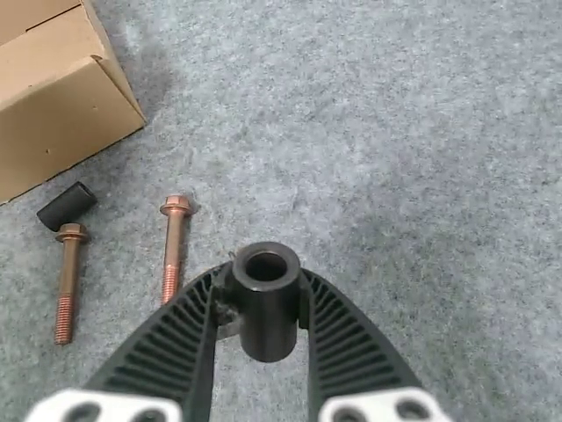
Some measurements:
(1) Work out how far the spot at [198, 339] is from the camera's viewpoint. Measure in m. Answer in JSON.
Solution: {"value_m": 0.096}
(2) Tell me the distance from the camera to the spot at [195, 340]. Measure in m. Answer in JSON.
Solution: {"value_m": 0.096}
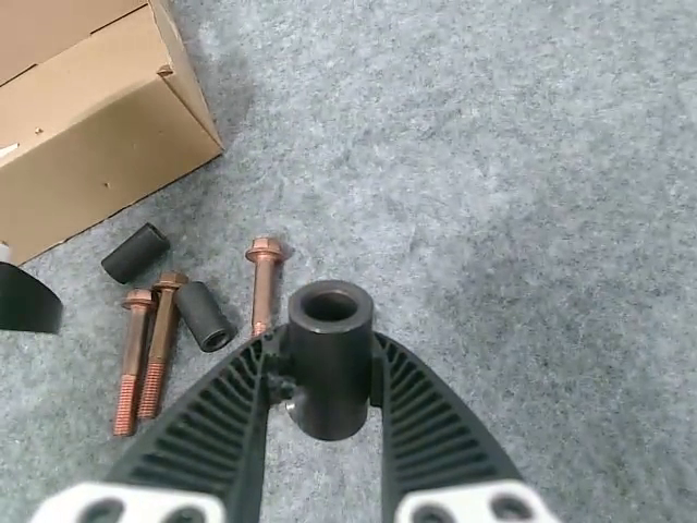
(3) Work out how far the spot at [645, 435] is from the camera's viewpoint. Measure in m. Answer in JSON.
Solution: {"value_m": 0.189}
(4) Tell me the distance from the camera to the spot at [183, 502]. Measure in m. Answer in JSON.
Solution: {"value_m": 0.076}
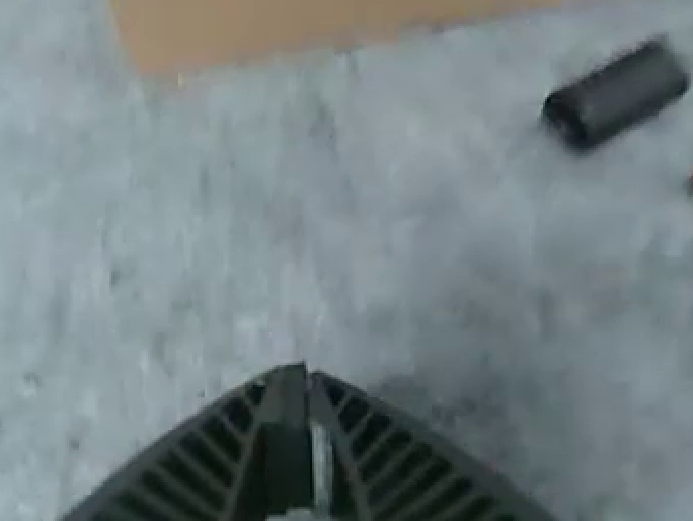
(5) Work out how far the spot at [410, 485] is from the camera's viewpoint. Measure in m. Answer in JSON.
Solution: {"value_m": 0.106}
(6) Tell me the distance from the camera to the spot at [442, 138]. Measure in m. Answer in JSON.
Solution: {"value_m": 0.205}
